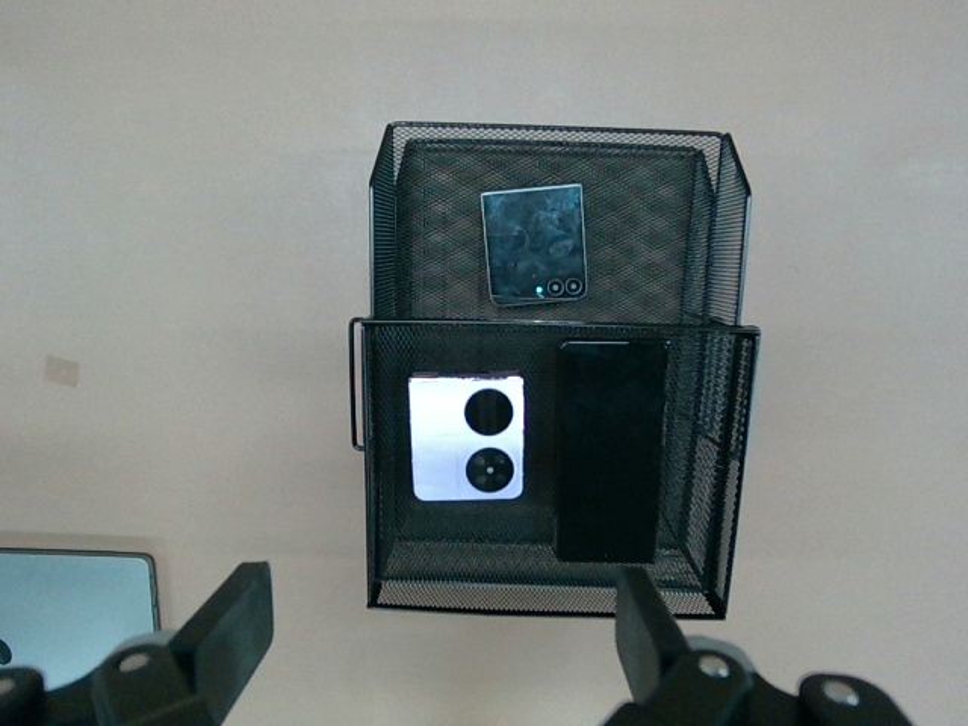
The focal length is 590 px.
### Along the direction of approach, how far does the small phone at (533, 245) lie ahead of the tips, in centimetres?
27.3 centimetres.

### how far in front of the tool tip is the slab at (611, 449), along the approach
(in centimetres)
Roughly 23.4 centimetres ahead of the tips.

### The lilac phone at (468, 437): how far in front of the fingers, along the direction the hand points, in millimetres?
About 221 millimetres, forward only.

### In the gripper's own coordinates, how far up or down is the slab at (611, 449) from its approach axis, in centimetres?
The gripper's vertical error to the slab at (611, 449), expressed in its own frame, is 2.5 centimetres down.

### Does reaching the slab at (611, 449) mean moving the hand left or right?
right

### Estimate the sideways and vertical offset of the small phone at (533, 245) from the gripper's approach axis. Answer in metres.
It's 0.046 metres to the right and 0.115 metres up.

